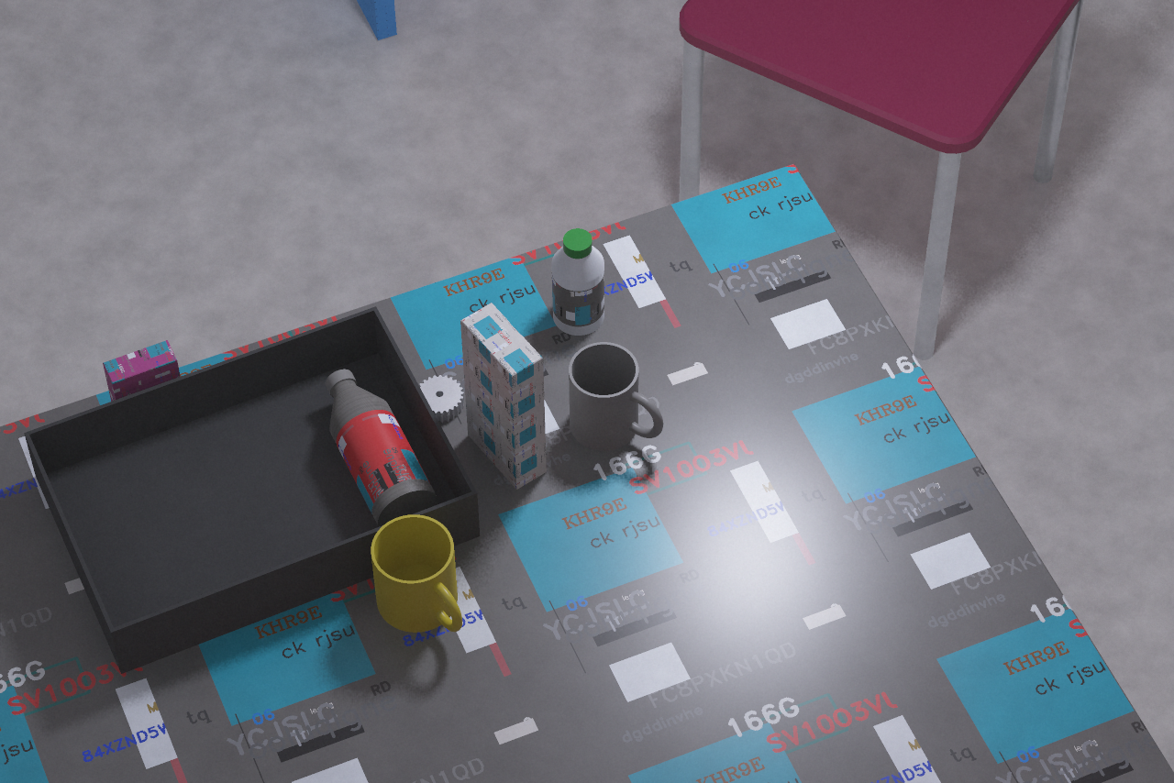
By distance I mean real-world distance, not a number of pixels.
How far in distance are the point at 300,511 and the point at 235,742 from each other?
0.270 m

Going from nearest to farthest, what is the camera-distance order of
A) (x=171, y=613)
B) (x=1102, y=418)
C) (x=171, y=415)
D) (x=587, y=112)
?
(x=171, y=613)
(x=171, y=415)
(x=1102, y=418)
(x=587, y=112)

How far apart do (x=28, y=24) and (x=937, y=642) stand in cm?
219.5

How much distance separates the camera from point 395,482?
295.3 cm

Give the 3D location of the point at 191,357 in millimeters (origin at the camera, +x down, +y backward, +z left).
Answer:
(-48, -4182, 554)

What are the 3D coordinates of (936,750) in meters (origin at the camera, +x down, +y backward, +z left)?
(0.342, -2.844, -0.333)

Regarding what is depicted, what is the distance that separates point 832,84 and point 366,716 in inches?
52.26

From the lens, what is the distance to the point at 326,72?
450.7 centimetres

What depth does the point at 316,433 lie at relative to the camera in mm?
3071

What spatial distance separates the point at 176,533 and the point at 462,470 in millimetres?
299

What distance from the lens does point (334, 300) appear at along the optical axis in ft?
13.916

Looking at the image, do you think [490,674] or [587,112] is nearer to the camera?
[490,674]

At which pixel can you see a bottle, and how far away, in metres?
[377, 451], 2.976 metres

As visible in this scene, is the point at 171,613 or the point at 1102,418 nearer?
the point at 171,613

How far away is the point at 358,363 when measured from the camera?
3.125 metres

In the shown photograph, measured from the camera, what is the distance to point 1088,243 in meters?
4.296

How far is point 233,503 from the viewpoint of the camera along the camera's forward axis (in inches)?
118.82

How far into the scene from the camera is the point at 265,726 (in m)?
2.865
